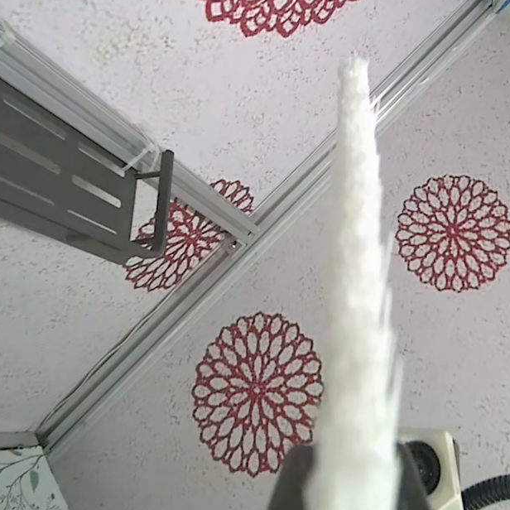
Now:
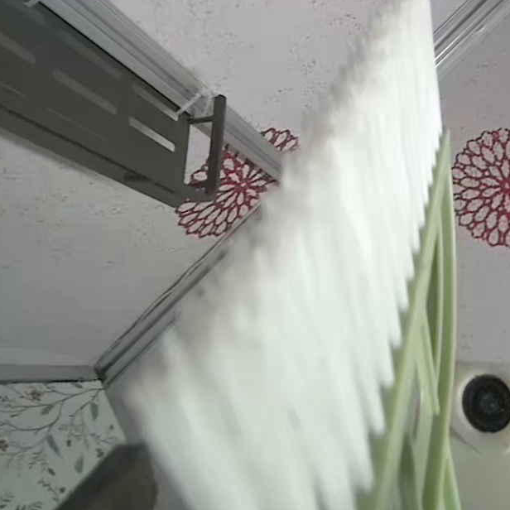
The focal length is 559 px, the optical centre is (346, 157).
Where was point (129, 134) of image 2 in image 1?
[73, 192]
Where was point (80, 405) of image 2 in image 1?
[19, 474]
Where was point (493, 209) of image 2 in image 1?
[440, 254]
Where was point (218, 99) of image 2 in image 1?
[165, 154]
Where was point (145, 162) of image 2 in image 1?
[89, 220]
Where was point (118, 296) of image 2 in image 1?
[62, 356]
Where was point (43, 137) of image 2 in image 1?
out of view
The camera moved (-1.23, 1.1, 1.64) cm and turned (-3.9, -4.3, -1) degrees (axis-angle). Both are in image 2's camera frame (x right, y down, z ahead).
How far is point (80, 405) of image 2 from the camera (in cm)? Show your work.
Same point in image 1: (19, 474)
Lens distortion: small, but non-square pixels can throw off triangulation
Estimated depth ≈ 76.6 cm
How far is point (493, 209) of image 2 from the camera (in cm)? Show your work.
Same point in image 1: (440, 254)
Lens distortion: small, but non-square pixels can throw off triangulation
Estimated depth ≈ 74.3 cm
